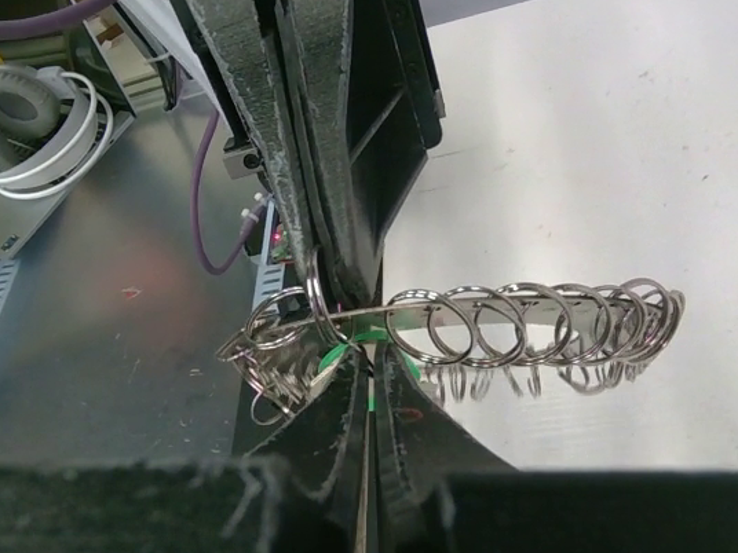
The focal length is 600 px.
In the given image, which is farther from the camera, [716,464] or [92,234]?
[92,234]

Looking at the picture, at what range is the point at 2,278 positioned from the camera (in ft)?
2.319

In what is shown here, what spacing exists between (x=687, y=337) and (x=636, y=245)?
0.084m

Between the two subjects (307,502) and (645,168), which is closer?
(307,502)

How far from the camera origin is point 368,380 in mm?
118

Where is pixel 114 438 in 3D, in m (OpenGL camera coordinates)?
(-0.226, -0.144, -0.528)

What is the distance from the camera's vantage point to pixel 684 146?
49.0 centimetres

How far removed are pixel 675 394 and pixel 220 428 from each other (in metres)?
0.349

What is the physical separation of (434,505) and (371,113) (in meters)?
0.158

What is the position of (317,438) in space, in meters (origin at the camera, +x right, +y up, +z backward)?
(-0.007, -0.023, -0.086)

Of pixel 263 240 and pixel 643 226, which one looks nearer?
pixel 643 226

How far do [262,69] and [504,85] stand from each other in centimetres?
48.6

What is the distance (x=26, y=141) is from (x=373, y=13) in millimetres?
774

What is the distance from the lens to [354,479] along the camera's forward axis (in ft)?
0.232

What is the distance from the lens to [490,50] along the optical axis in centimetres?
63.0

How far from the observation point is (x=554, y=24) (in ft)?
2.028

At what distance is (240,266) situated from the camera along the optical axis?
58.8 cm

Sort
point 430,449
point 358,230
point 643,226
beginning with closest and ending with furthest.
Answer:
point 430,449
point 358,230
point 643,226

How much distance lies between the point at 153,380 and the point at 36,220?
30.1 centimetres

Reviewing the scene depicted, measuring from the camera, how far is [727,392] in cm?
38.1

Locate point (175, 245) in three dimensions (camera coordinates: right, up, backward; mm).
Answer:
(-206, 33, -636)

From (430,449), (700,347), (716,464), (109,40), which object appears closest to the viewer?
(430,449)

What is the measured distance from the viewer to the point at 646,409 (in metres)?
0.392
